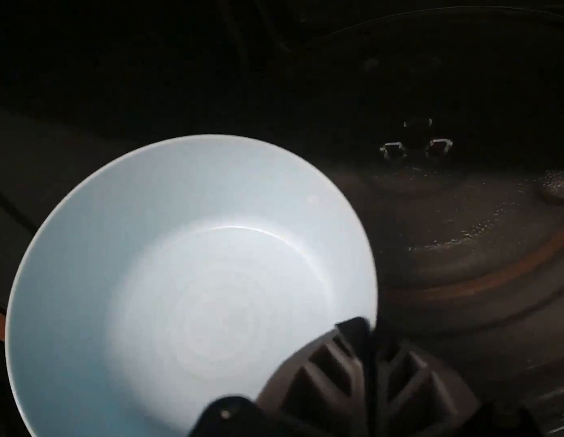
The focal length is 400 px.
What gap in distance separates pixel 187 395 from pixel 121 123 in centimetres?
18.5

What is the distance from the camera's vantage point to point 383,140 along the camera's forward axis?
9.37 inches

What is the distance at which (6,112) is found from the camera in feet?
0.668

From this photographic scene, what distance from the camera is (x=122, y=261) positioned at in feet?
0.536

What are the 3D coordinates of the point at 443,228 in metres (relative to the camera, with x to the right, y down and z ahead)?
(0.078, 0.004, 0.183)

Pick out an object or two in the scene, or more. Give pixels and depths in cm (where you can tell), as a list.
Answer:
- bowl [189,304]: 16.4 cm
- glass turntable [552,236]

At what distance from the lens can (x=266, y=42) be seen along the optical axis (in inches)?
14.32

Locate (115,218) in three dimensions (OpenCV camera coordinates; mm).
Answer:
(-65, 0, 159)

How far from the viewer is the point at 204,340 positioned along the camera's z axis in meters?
0.160

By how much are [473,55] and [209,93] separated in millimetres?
208

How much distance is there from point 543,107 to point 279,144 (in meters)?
0.171

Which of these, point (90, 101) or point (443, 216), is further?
point (90, 101)

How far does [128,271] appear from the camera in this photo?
0.165 meters

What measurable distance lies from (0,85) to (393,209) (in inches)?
8.37

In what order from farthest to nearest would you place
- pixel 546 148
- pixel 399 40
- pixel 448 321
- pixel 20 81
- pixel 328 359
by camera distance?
pixel 399 40
pixel 20 81
pixel 546 148
pixel 448 321
pixel 328 359

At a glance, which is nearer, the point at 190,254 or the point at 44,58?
the point at 190,254

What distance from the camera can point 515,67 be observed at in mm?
234

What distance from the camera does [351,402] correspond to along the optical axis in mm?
78
